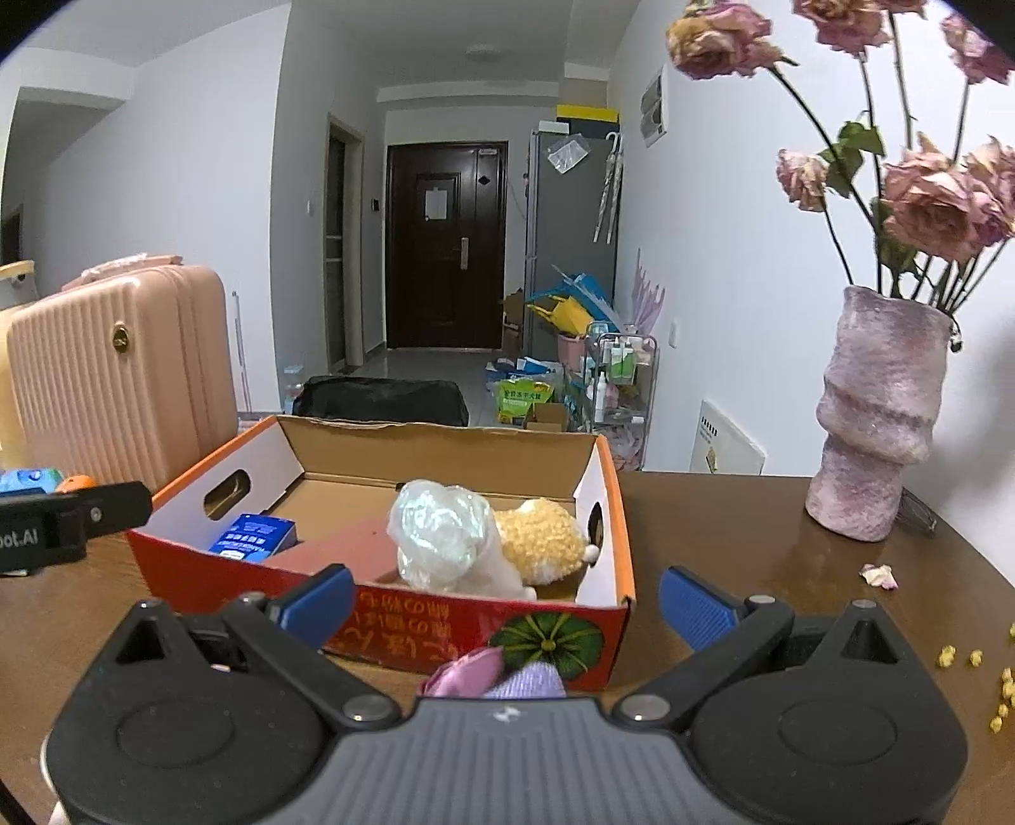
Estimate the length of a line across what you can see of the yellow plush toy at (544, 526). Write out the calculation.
Real size ≈ 5.8 cm
Endpoints: (534, 498), (563, 579)
Apparent size = √((563 − 534)² + (579 − 498)²) = 86 px
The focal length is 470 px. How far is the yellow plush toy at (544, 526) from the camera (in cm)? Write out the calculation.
Depth = focal length × real size ÷ apparent size = 470 × 5.8 ÷ 86 = 31.7 cm
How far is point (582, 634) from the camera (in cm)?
21.9
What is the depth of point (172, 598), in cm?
25.8
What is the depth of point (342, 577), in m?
0.116
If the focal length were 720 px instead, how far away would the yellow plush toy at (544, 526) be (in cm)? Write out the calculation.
Depth = focal length × real size ÷ apparent size = 720 × 5.8 ÷ 86 = 48.6 cm
